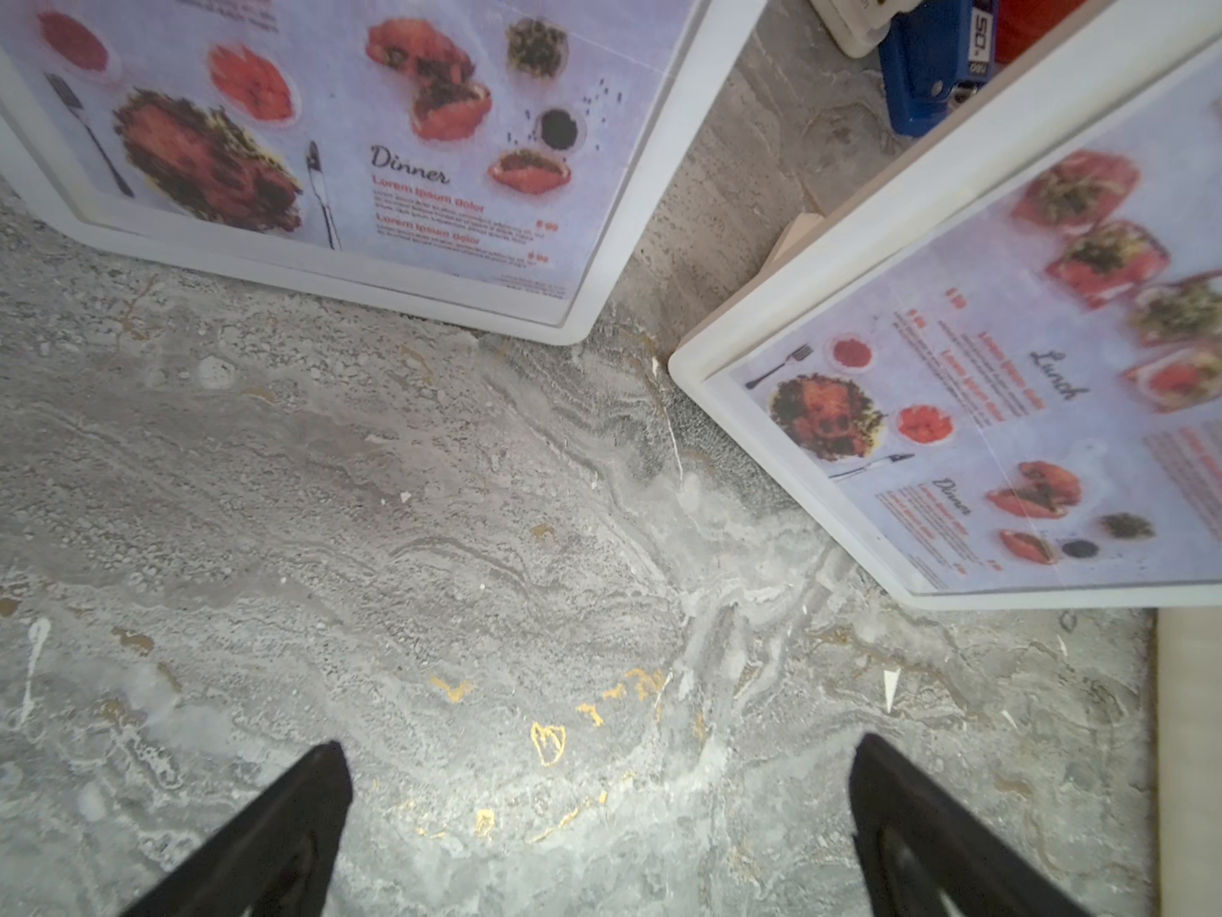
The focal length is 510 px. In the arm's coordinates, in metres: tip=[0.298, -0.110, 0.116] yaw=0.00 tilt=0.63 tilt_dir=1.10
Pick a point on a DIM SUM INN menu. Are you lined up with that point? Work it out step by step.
DIM SUM INN menu: at (1065, 396)
Going straight down, the gripper lands at: (510, 638)
Error right in the image ≈ 0.139 m
Error up in the image ≈ 0.073 m
Image right, in the arm's axes = (cos(yaw), sin(yaw)) = (cos(0.00), sin(0.00)) = (1.000, 0.000)
Image up, in the arm's axes = (-sin(yaw), cos(yaw)) = (0.000, 1.000)
Move = error right · image right + error up · image up = 0.139 · (1.000, 0.000) + 0.073 · (0.000, 1.000) = (0.139, 0.073) m
New position = tip + move = (0.298, -0.110) + (0.139, 0.073) = (0.437, -0.037) m
Length of the move = √(0.139² + 0.073²) = 0.157 m
Lined up (within 0.02 m)? 0.157 ≥ 0.02, so no
